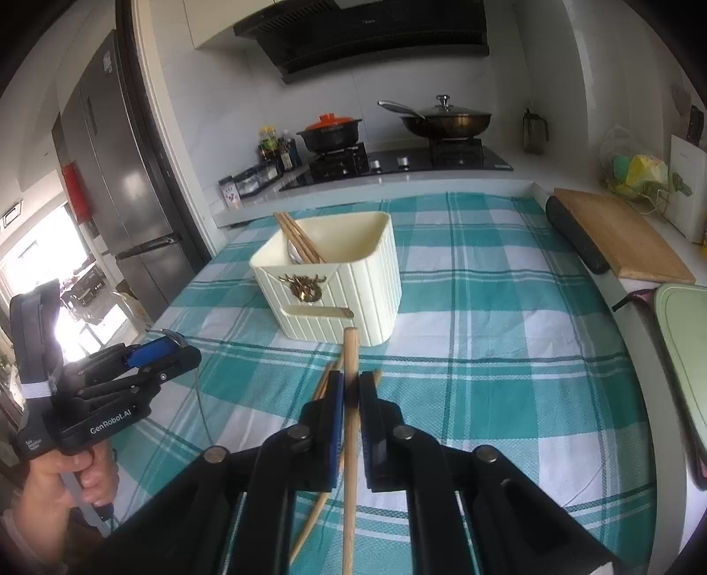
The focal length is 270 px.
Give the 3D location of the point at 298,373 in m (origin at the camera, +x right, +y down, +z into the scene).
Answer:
(-0.062, 0.083, 0.326)

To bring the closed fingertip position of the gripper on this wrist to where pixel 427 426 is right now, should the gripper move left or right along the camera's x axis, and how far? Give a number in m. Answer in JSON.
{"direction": "right", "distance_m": 0.076}

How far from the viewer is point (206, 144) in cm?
76.5

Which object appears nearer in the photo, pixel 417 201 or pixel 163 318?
pixel 163 318

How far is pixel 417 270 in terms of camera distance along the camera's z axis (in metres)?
0.43

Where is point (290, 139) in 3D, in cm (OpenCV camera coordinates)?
(-27.7, -78.6, 108.6)

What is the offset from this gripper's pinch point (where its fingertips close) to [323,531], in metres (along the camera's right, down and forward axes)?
(-0.024, 0.162, 0.049)

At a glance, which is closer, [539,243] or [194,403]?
[194,403]

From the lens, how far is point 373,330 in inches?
12.43

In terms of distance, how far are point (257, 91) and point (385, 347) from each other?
4.501ft

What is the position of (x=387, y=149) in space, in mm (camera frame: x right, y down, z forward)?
(171, -694, 1057)

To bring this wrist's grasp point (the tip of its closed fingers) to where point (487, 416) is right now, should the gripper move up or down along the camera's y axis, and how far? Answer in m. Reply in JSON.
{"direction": "down", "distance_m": 0.073}

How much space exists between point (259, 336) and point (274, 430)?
163 millimetres

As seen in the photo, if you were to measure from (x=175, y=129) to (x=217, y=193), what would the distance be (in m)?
0.31

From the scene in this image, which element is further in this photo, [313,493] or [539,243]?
[539,243]

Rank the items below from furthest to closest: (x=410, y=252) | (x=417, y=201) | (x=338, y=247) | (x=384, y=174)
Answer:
1. (x=384, y=174)
2. (x=417, y=201)
3. (x=410, y=252)
4. (x=338, y=247)

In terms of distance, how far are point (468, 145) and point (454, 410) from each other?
81.8 centimetres

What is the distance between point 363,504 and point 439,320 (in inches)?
9.35

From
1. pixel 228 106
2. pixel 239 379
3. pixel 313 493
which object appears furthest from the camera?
pixel 228 106

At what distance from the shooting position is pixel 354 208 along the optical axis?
0.69 metres

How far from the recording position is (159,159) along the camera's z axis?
64.8cm

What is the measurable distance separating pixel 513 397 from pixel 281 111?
1.40 m

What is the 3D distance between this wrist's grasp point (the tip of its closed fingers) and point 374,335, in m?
0.19

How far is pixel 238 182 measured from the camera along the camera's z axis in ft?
2.84

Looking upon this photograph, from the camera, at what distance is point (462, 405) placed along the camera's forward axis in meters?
0.24

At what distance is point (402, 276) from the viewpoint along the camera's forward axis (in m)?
0.43

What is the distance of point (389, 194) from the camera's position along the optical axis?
0.67 meters
